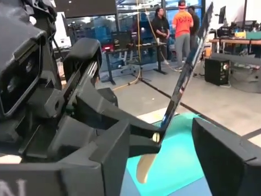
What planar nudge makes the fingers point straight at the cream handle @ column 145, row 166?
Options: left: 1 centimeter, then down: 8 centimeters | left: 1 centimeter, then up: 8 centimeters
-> left: 1 centimeter, then down: 8 centimeters
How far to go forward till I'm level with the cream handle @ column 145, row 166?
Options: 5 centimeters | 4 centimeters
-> 5 centimeters
